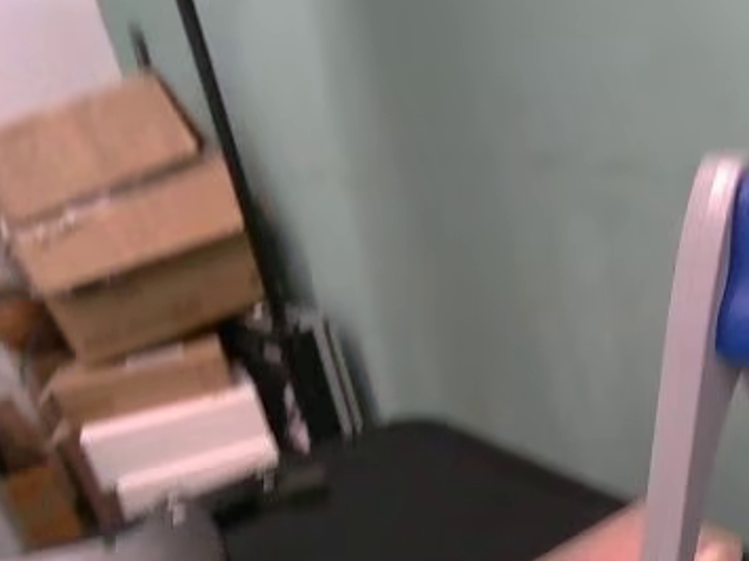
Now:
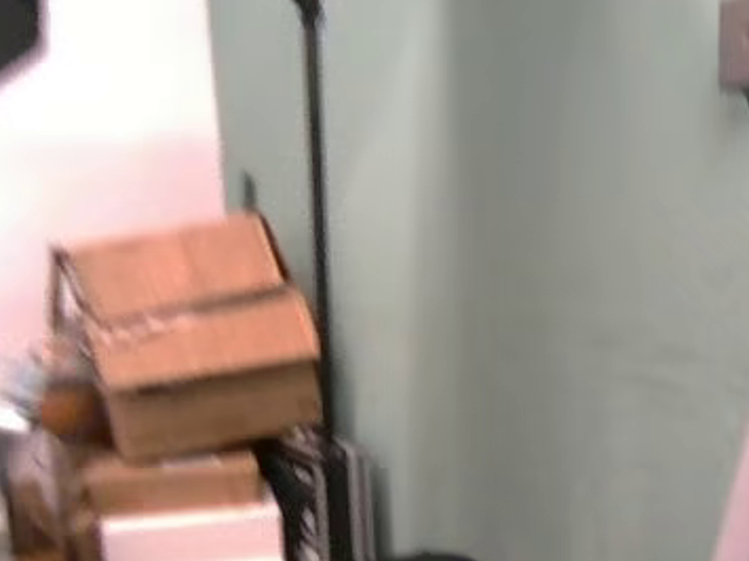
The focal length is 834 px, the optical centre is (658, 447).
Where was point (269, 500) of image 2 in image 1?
[243, 383]
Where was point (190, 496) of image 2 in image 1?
[160, 392]
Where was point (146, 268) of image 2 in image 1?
[45, 155]
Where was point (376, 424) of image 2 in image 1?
[334, 288]
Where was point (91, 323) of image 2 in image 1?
[4, 225]
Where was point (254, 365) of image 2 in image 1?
[191, 245]
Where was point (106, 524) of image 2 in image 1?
[84, 431]
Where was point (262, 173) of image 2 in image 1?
[147, 24]
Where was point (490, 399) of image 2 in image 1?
[441, 246]
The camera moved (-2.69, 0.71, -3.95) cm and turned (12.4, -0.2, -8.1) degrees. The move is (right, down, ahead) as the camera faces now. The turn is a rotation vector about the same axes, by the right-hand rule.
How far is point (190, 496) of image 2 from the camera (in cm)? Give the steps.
Same point in image 1: (160, 392)
Lens distortion: small
Without the rotation = (160, 392) rotated by (-12.4, 0.2, 8.1) degrees = (164, 503)
Parallax in x = 164 - 190 = -26 px
Pixels from centre = 164 - 658 = -494 px
Depth = (focal length × move right - pixels from centre × move ahead) / parallax = (834 × (-2.69) - (-494) × (-3.95)) / (-26) = (-2243.46 - 1951.3) / (-26) = -4194.76 / (-26) = 161.3 cm
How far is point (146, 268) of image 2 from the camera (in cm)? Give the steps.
Same point in image 1: (45, 155)
Lens distortion: too large to triangulate
Depth by eye ≈ 156.7 cm
